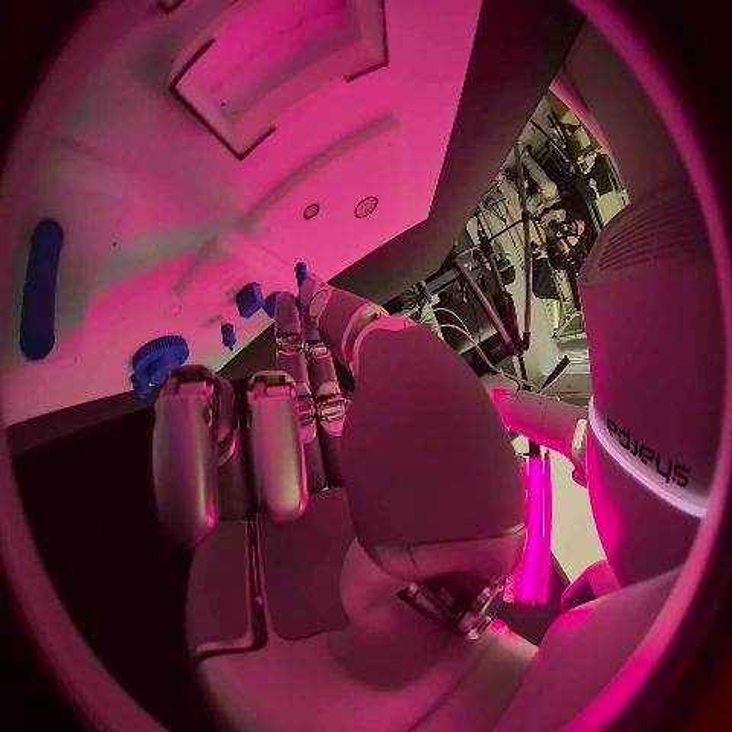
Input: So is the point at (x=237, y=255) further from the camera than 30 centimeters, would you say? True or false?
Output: False
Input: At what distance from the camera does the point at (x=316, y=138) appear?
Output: 8.3 centimeters
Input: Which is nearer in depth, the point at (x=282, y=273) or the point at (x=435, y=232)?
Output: The point at (x=282, y=273)
